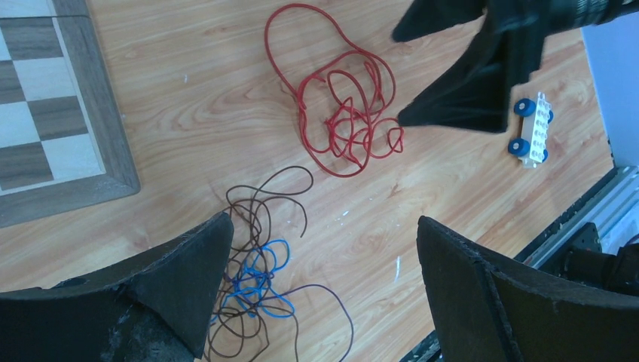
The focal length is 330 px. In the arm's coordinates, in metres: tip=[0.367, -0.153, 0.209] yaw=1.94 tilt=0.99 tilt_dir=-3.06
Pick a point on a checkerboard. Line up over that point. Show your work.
Checkerboard: at (50, 150)
Going straight down, the gripper lands at: (243, 207)
Gap right in the picture: about -0.151 m
Gap up in the picture: about 0.044 m
Picture right, in the arm's axes = (cos(yaw), sin(yaw)) = (cos(1.94), sin(1.94)) = (-0.361, 0.933)
Picture up, in the arm's axes = (-sin(yaw), cos(yaw)) = (-0.933, -0.361)
Move = gap right * picture right + gap up * picture up = -0.151 * (-0.361, 0.933) + 0.044 * (-0.933, -0.361) = (0.013, -0.157) m
New position = tip + move = (0.367, -0.153) + (0.013, -0.157) = (0.380, -0.310) m
Length of the move = sqrt(0.013^2 + (-0.157)^2) = 0.158 m
Lined up before the move (within 0.02 m)? 0.158 >= 0.02, so no
